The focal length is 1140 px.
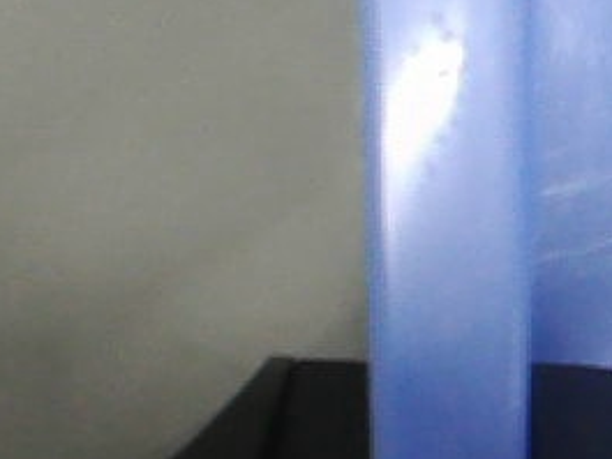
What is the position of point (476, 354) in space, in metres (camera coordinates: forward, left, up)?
(0.088, -0.013, -0.010)

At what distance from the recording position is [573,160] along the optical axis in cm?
16.0

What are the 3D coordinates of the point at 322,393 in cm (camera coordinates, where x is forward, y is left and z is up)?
(10.5, -0.1, -1.5)

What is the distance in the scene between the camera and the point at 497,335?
0.088 meters

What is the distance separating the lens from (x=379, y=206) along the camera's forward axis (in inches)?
3.47

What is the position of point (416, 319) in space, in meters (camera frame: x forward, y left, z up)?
(0.089, -0.009, -0.007)

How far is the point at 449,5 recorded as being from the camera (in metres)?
0.082

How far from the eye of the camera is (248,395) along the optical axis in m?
0.105

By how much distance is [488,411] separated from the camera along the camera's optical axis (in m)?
0.088

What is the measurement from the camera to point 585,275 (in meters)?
0.163

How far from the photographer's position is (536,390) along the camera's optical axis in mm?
103

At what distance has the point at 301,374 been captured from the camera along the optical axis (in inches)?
4.30
